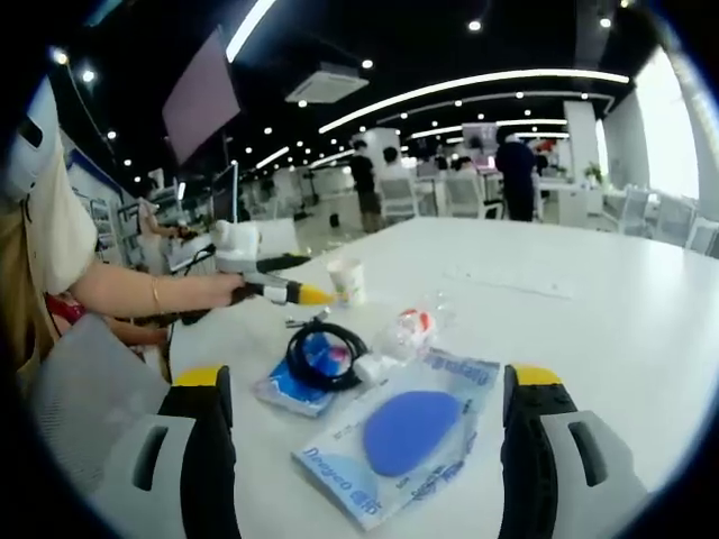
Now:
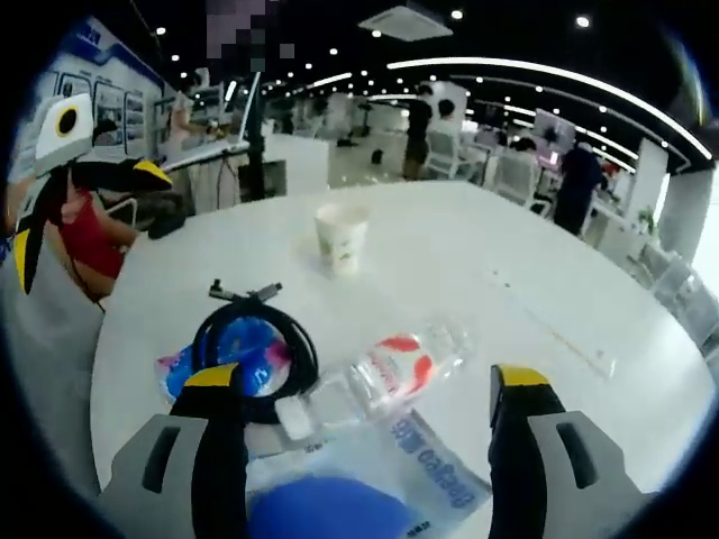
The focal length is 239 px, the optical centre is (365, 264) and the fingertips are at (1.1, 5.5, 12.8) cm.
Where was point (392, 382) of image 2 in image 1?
[411, 328]
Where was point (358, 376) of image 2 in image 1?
[392, 336]
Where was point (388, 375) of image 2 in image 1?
[408, 325]
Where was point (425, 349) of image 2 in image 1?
[422, 310]
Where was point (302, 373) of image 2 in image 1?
[360, 352]
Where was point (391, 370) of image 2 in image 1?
[408, 322]
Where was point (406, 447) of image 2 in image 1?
[436, 367]
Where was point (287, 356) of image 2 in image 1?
[344, 351]
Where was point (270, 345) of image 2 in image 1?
[331, 349]
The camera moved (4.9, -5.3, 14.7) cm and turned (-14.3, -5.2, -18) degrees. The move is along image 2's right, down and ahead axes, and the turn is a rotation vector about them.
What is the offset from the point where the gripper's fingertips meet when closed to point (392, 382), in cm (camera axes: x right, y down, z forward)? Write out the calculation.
Same point in image 1: (411, 328)
Lens distortion: small
Without the rotation = (411, 328) rotated by (14.3, 5.2, 18) degrees = (419, 282)
Shift in y = 282 − 382 = -100 px
Pixels from centre = 282 − 264 = 18 px
Depth = (focal length × move down − pixels from centre × move ahead) / shift = (239 × (-5.3) − 18 × 14.7) / (-100) = (-1266.7 − 264.6) / (-100) = -1531.3 / (-100) = 15.3 cm
Right of the camera ≈ 1.9 cm
Down from the camera ≈ 8.3 cm
Offset = (right, down, depth) − fingertips = (1.9, 8.3, 15.3) − (1.1, 5.5, 12.8) = (0.8, 2.8, 2.5) cm
If I closed now, would that point be between the fingertips? no
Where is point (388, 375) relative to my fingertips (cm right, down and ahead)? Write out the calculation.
Same point in image 1: (408, 325)
Lens distortion: small
Without the rotation = (408, 325) rotated by (14.3, 5.2, 18) degrees = (417, 279)
Shift in y = 279 − 375 = -96 px
Pixels from centre = 279 − 264 = 15 px
Depth = (focal length × move down − pixels from centre × move ahead) / shift = (239 × (-5.3) − 15 × 14.7) / (-96) = (-1266.7 − 220.5) / (-96) = -1487.2 / (-96) = 15.5 cm
Right of the camera ≈ 1.6 cm
Down from the camera ≈ 7.9 cm
Offset = (right, down, depth) − fingertips = (1.6, 7.9, 15.5) − (1.1, 5.5, 12.8) = (0.5, 2.4, 2.7) cm
If I closed now, would that point be between the fingertips? no
